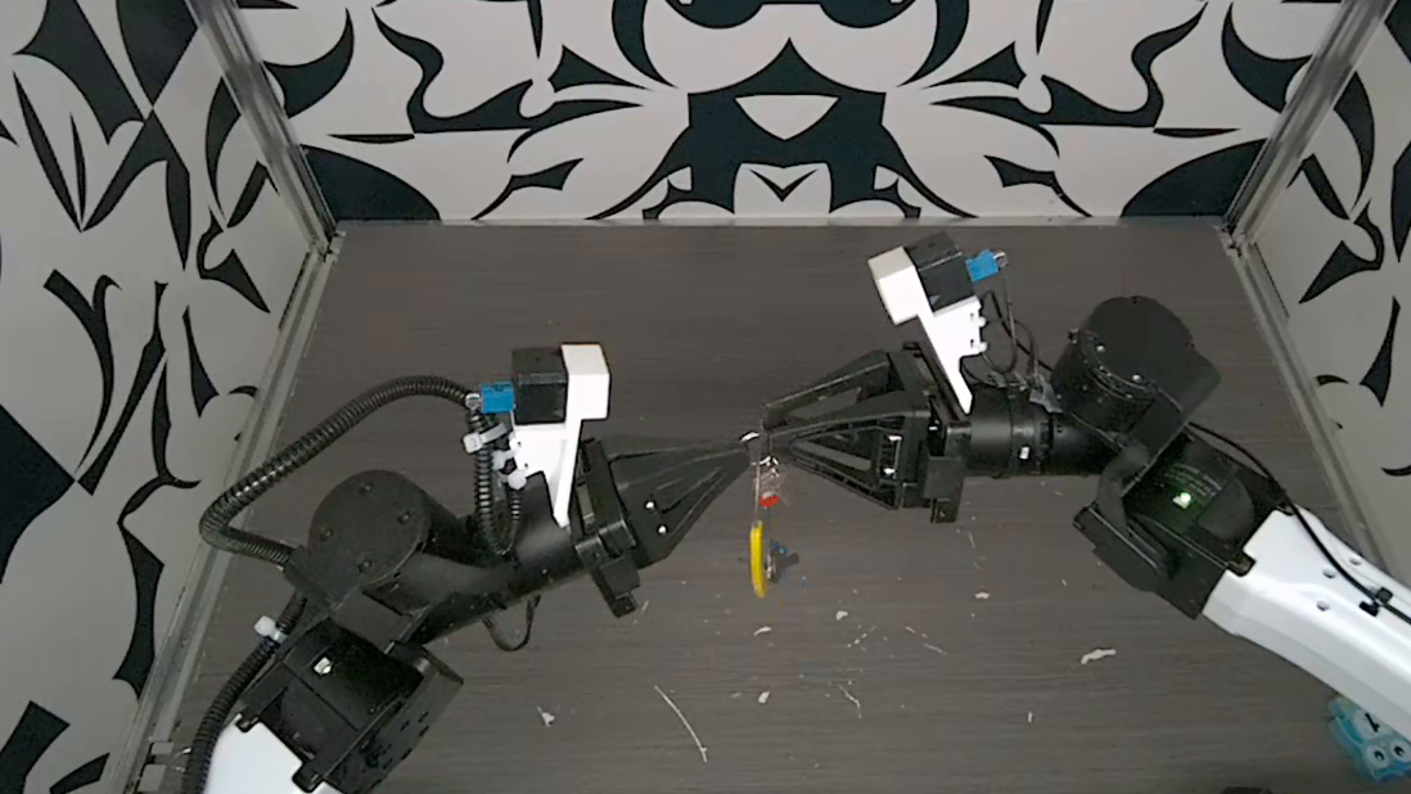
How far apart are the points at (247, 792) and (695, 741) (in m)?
0.449
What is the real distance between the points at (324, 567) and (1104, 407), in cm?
38.7
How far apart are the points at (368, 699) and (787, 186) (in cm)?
86.8
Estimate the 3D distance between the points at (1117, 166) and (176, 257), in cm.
107.1
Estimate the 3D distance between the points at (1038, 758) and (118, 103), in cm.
101.5
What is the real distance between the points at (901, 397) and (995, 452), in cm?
6.4
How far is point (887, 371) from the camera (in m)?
0.559
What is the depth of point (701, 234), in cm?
124.2
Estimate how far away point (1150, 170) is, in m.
1.218
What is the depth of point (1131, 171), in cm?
121.9
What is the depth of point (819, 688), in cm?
86.8
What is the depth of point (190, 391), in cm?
100.4
